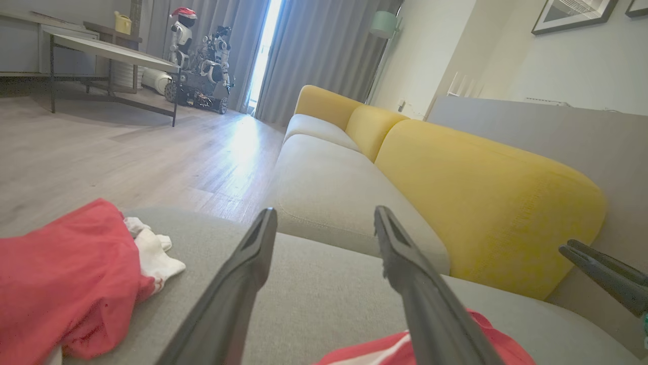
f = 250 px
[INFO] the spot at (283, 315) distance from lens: 29.0 centimetres.
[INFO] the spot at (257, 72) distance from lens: 336.4 centimetres.
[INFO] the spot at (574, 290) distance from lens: 68.7 centimetres.
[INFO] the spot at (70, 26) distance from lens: 171.8 centimetres.
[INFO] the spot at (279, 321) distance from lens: 28.1 centimetres.
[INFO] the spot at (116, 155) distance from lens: 124.8 centimetres.
